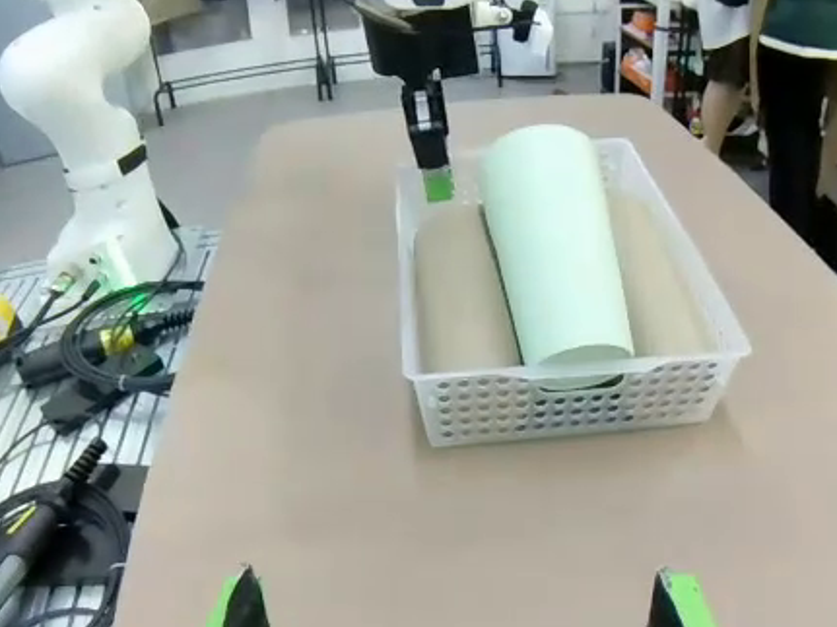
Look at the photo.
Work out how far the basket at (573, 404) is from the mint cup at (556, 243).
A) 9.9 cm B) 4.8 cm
A
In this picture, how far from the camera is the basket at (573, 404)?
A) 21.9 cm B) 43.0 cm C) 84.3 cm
B
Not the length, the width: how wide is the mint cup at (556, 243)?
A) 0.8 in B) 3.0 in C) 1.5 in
B
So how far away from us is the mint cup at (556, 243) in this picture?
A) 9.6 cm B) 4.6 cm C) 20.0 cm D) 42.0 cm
D
